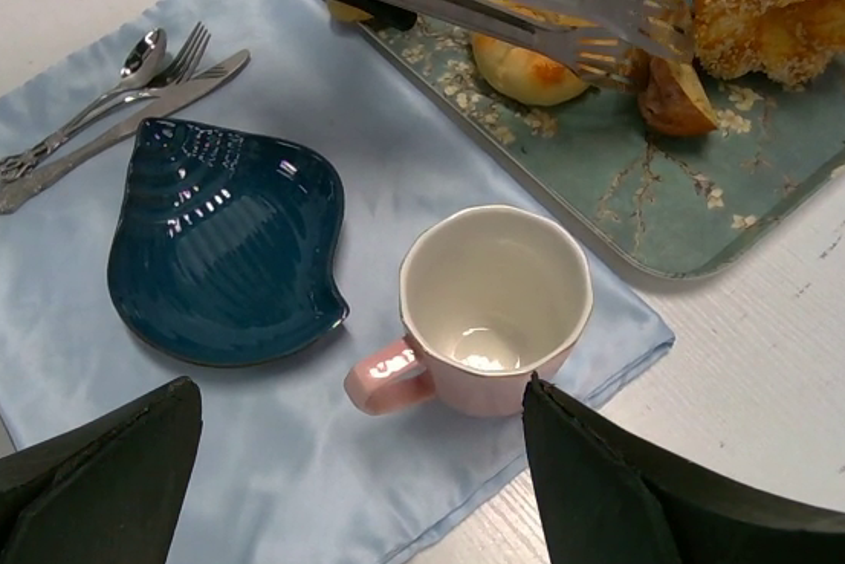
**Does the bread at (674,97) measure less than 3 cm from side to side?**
Nope.

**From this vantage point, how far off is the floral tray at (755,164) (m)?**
0.389

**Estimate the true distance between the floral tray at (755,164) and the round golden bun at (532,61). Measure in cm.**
16.1

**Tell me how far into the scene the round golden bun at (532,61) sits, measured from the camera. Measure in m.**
0.399

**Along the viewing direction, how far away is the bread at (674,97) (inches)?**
14.4

